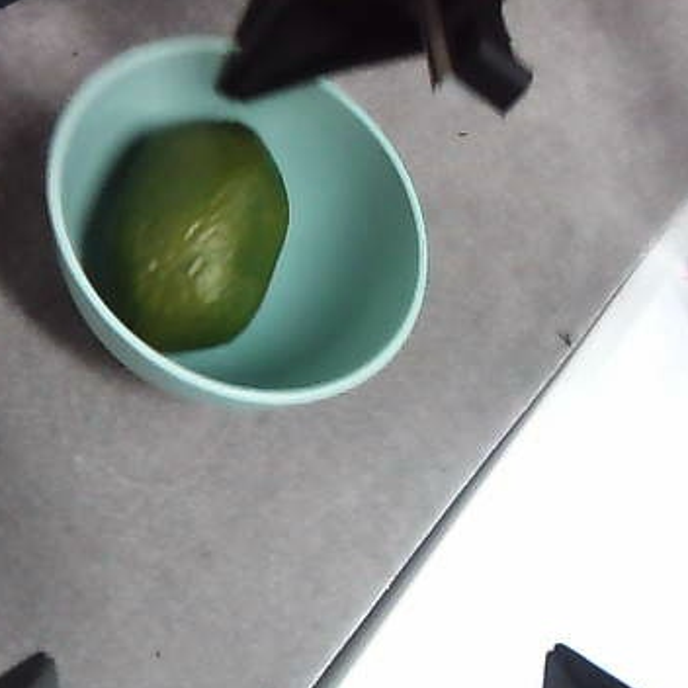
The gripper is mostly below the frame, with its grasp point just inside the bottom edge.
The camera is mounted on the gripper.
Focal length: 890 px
Getting the fingertips onto the bowl at x=368, y=284 requires moving 2.2 centimetres to the right, 2.0 centimetres up and 21.1 centimetres forward.
